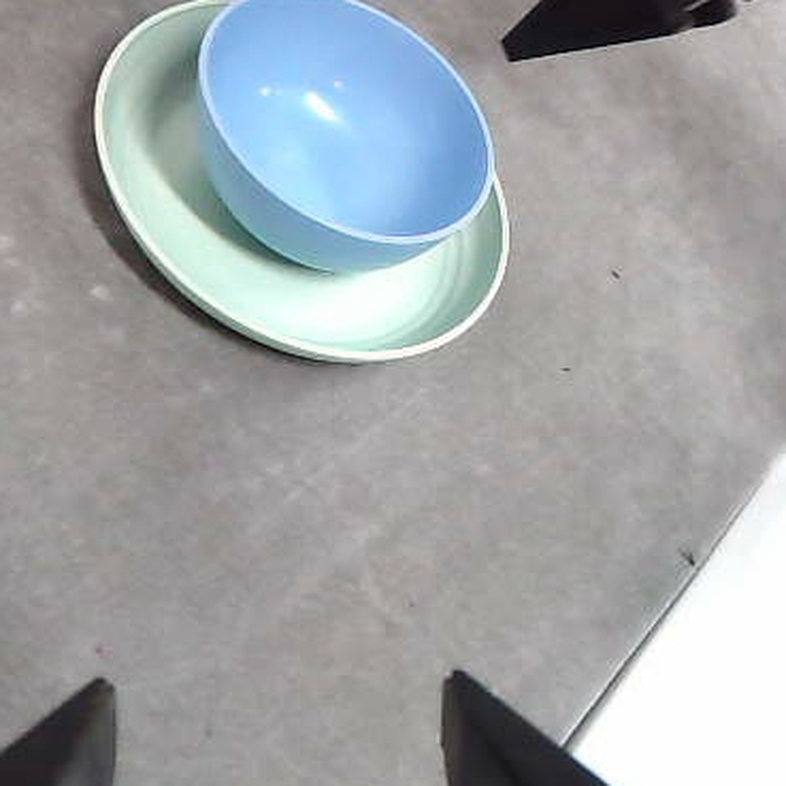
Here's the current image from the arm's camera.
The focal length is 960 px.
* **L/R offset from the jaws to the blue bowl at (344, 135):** 1.1 inches right
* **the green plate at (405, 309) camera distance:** 17.8 inches
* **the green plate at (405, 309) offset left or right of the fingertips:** 2.2 inches right
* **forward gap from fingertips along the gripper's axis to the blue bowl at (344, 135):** 15.5 inches
